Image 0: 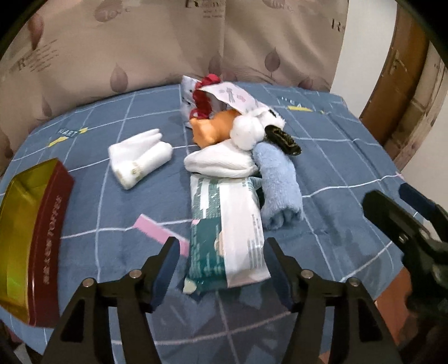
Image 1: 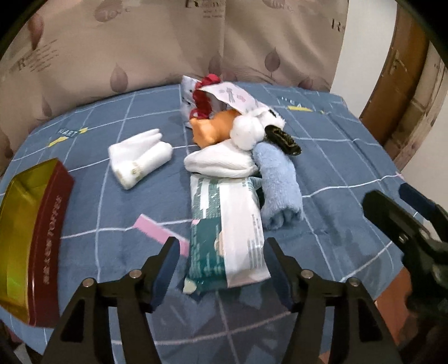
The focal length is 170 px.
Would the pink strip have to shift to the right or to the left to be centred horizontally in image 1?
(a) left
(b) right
(b)
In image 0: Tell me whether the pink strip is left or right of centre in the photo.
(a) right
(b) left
(b)
